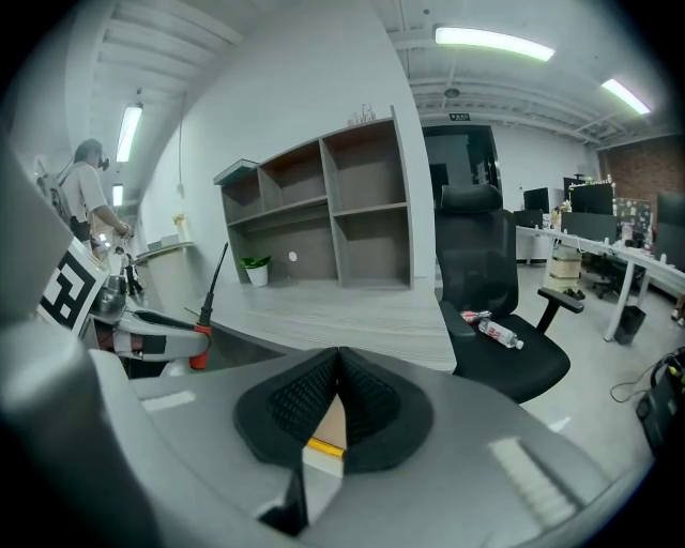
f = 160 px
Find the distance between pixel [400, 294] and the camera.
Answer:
The camera is 503 mm from pixel [400, 294].
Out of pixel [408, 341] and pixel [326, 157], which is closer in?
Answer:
pixel [408, 341]
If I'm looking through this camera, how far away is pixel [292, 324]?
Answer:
Close to 418 mm.
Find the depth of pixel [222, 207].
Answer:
I'd say 925 mm.
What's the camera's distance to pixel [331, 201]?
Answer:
Roughly 544 mm from the viewpoint.
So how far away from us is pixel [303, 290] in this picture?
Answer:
Estimated at 660 mm.
